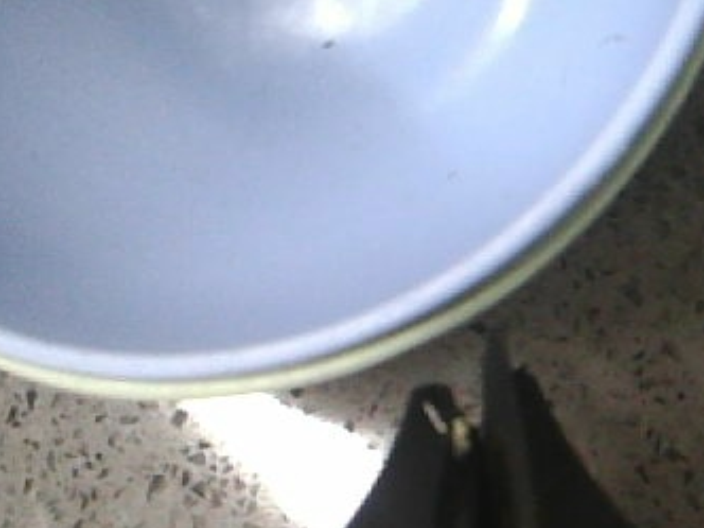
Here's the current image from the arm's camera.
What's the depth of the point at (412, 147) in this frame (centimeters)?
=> ~15.8 cm
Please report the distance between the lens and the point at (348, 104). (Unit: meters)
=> ~0.170 m
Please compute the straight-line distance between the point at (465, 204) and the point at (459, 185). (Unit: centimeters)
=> ~1.1 cm
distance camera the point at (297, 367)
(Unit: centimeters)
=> ~11.2 cm
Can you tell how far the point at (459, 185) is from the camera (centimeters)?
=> ~13.9 cm
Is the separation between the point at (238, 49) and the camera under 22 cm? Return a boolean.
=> true
